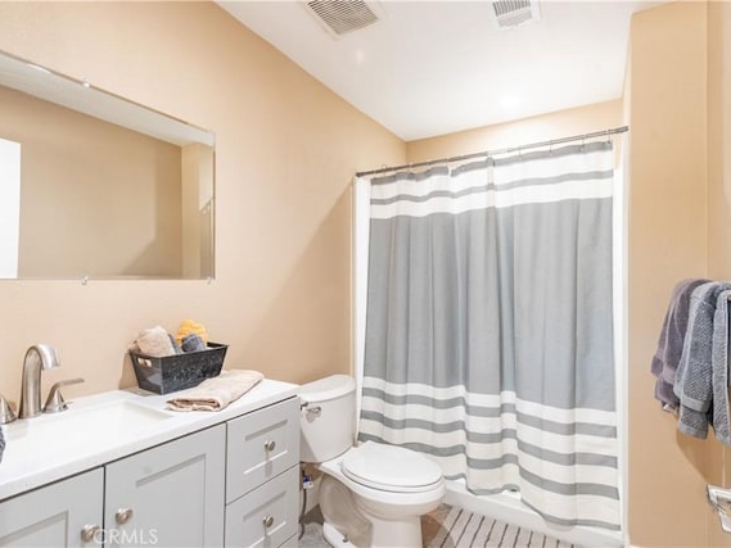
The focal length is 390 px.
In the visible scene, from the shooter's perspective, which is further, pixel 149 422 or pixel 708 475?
pixel 708 475

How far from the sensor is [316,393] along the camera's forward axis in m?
1.88

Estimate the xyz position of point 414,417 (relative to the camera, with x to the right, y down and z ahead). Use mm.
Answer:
(291, 857, 2297)

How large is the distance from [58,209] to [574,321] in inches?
84.2

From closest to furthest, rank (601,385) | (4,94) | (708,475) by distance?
1. (4,94)
2. (708,475)
3. (601,385)

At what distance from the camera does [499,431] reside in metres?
2.09

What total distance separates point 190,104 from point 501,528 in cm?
251

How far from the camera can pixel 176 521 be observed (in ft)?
3.35

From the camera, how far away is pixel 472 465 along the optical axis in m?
2.12

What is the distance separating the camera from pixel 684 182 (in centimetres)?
157

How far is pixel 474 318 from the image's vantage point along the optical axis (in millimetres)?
2130

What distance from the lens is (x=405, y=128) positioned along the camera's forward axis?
2.98 meters

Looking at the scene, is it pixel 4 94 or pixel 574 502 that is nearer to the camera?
pixel 4 94

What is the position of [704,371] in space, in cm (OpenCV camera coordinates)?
(97, 28, 110)

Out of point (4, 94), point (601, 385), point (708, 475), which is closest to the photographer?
point (4, 94)

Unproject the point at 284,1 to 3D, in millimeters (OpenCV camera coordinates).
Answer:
(-347, -1166, 1649)

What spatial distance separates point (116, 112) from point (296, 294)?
1.12 m

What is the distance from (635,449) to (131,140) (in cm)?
237

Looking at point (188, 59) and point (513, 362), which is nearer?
point (188, 59)

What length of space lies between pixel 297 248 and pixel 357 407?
1.13 metres

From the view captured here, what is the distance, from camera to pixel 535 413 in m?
1.96

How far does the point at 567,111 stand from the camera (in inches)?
103

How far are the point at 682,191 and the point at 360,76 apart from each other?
168 centimetres
